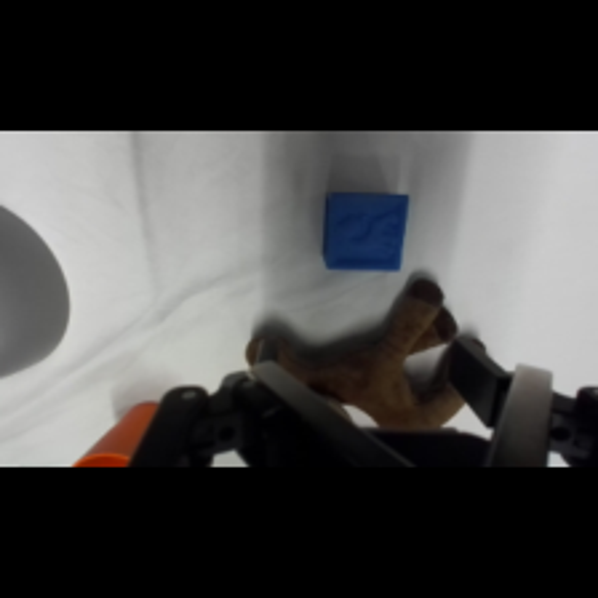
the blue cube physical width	2.4 inches
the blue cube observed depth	9.5 inches
